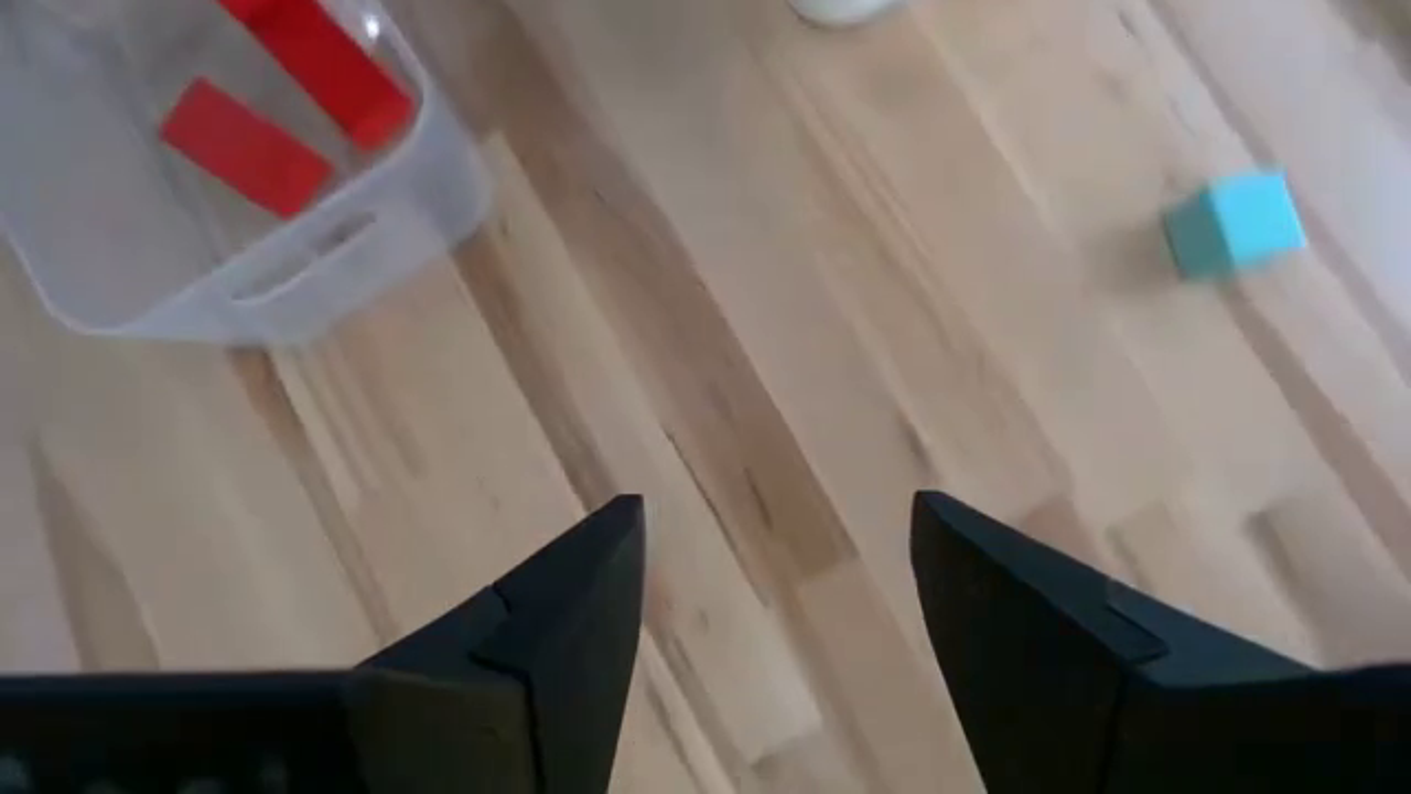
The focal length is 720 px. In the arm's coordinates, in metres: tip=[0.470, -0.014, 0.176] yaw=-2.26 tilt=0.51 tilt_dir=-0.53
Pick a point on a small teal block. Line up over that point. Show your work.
Small teal block: at (1231, 228)
Spot straight below the gripper: (785, 509)
Error right in the picture ≈ 0.165 m
Error up in the picture ≈ 0.103 m
Picture right, in the arm's axes = (cos(yaw), sin(yaw)) = (cos(-2.26), sin(-2.26)) = (-0.636, -0.772)
Picture up, in the arm's axes = (-sin(yaw), cos(yaw)) = (0.772, -0.636)
Move = error right * picture right + error up * picture up = 0.165 * (-0.636, -0.772) + 0.103 * (0.772, -0.636) = (-0.025, -0.193) m
Goal = tip + move = (0.470, -0.014) + (-0.025, -0.193) = (0.445, -0.207) m
Distance to move = sqrt((-0.025)^2 + (-0.193)^2) = 0.195 m
Lined up to begin with (within 0.02 m)? 0.195 >= 0.02, so no
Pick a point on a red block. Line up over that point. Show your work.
Red block: at (252, 155)
Spot straight below the gripper: (785, 509)
Error right in the picture ≈ -0.222 m
Error up in the picture ≈ 0.145 m
Picture right, in the arm's axes = (cos(yaw), sin(yaw)) = (cos(-2.26), sin(-2.26)) = (-0.636, -0.772)
Picture up, in the arm's axes = (-sin(yaw), cos(yaw)) = (0.772, -0.636)
Move = error right * picture right + error up * picture up = -0.222 * (-0.636, -0.772) + 0.145 * (0.772, -0.636) = (0.253, 0.079) m
Goal = tip + move = (0.470, -0.014) + (0.253, 0.079) = (0.723, 0.065) m
Distance to move = sqrt(0.253^2 + 0.079^2) = 0.265 m
Lined up to begin with (within 0.02 m)? 0.265 >= 0.02, so no
